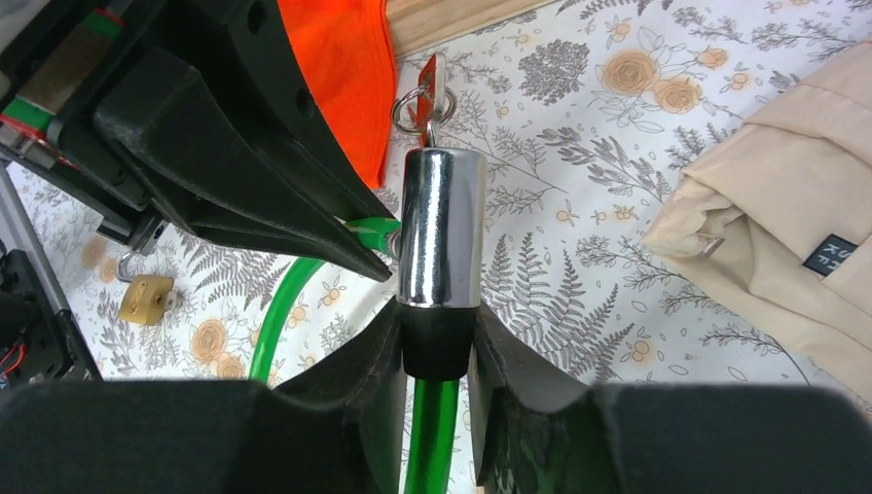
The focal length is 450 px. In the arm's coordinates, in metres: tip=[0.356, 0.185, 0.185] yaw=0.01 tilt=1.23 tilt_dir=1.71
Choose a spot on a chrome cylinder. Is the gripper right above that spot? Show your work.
Chrome cylinder: pixel (446, 172)
Spot straight below the gripper: (437, 306)
Error right in the image ≈ 0.017 m
Error up in the image ≈ 0.026 m
Image right, in the arm's axes = (cos(yaw), sin(yaw)) = (cos(0.01), sin(0.01)) = (1.000, 0.010)
Image up, in the arm's axes = (-sin(yaw), cos(yaw)) = (-0.010, 1.000)
Move = error right * image right + error up * image up = 0.017 * (1.000, 0.010) + 0.026 * (-0.010, 1.000) = (0.017, 0.026) m
Target = tip + move = (0.356, 0.185) + (0.017, 0.026) = (0.373, 0.211) m
Distance to move = sqrt(0.017^2 + 0.026^2) = 0.031 m
Lined up (within 0.02 m)? 0.031 >= 0.02, so no
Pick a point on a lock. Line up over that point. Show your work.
Lock: pixel (149, 295)
Spot straight below the gripper: (437, 306)
Error right in the image ≈ -0.352 m
Error up in the image ≈ 0.068 m
Image right, in the arm's axes = (cos(yaw), sin(yaw)) = (cos(0.01), sin(0.01)) = (1.000, 0.010)
Image up, in the arm's axes = (-sin(yaw), cos(yaw)) = (-0.010, 1.000)
Move = error right * image right + error up * image up = -0.352 * (1.000, 0.010) + 0.068 * (-0.010, 1.000) = (-0.353, 0.064) m
Target = tip + move = (0.356, 0.185) + (-0.353, 0.064) = (0.003, 0.249) m
Distance to move = sqrt((-0.353)^2 + 0.064^2) = 0.359 m
Already lined up (within 0.02 m)? 0.359 >= 0.02, so no
